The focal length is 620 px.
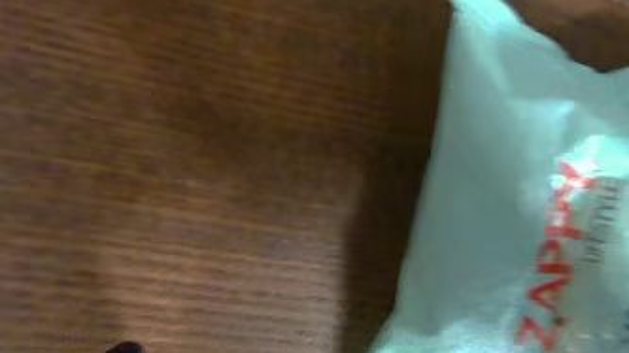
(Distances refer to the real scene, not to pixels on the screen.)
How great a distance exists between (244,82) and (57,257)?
42mm

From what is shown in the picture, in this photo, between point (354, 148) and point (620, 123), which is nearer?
point (620, 123)

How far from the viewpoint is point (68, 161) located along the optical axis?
10.3cm

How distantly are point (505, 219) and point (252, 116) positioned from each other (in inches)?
1.81

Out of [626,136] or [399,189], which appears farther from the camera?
[399,189]

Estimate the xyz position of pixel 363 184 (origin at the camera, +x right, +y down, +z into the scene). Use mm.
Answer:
(9, 1, 113)

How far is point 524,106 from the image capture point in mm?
90

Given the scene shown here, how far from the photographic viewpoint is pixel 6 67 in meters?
0.10

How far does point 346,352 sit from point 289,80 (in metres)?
0.05

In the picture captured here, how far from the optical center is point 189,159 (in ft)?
0.35

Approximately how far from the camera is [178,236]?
10.8 centimetres

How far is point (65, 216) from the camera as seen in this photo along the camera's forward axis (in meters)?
0.10

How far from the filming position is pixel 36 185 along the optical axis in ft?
0.34

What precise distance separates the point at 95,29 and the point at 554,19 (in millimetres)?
83

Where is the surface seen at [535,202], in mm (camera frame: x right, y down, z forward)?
(33, 4, 89)

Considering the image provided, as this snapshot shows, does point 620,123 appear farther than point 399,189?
No

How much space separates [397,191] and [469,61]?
29mm

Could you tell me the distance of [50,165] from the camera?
4.03 inches

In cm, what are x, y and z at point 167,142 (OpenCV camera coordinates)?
(-2.4, -0.6, 10.5)

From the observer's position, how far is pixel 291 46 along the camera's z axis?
4.19 inches
